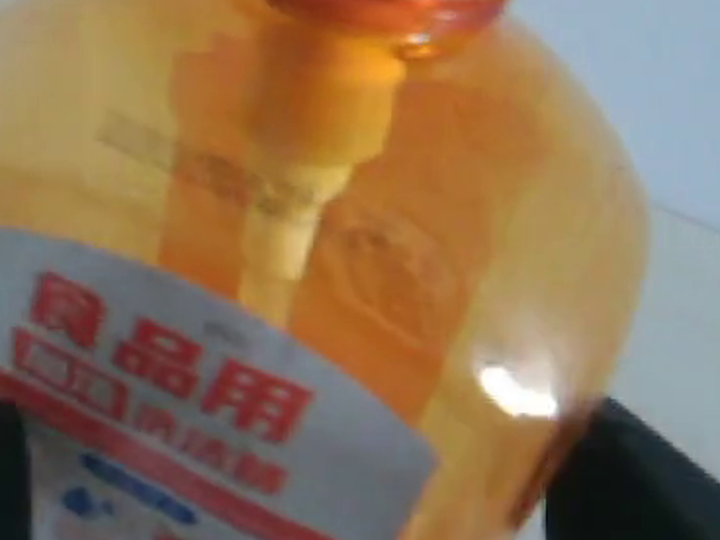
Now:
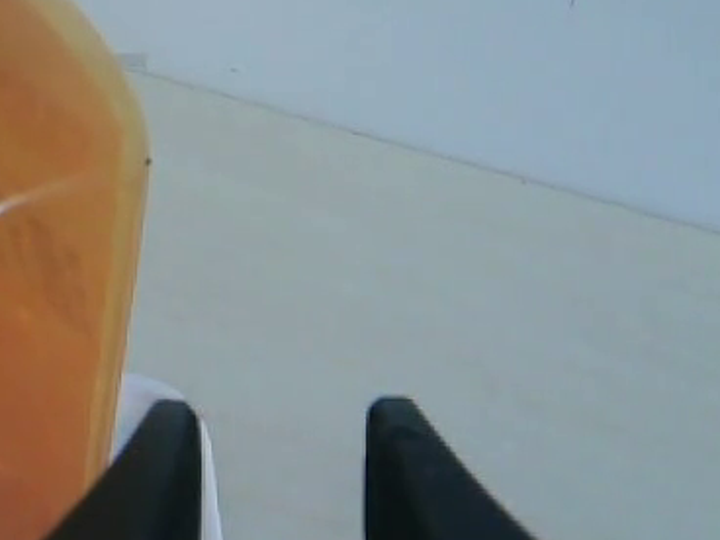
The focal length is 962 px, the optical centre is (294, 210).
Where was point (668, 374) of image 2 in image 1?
out of view
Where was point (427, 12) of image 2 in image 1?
[638, 51]
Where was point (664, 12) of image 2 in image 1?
out of view
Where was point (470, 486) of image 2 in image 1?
on the gripper
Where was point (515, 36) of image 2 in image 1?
out of view
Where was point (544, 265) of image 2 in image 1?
out of view
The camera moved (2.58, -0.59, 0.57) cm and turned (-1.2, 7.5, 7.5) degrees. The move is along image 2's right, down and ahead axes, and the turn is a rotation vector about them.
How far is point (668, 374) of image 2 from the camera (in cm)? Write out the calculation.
Same point in image 1: out of view, so can't triangulate
Depth by eye ≈ 41.2 cm
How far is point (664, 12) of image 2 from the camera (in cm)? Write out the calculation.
Same point in image 1: out of view, so can't triangulate
Depth by eye ≈ 44.6 cm
